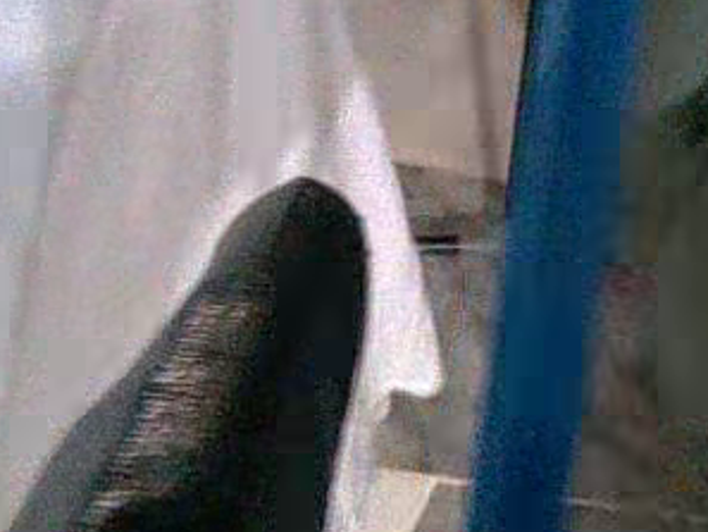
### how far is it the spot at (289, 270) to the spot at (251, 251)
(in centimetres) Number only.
0.5

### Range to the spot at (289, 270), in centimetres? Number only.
8.2

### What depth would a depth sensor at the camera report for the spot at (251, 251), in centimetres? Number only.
8.5

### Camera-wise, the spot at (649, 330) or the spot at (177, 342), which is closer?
spot at (177, 342)

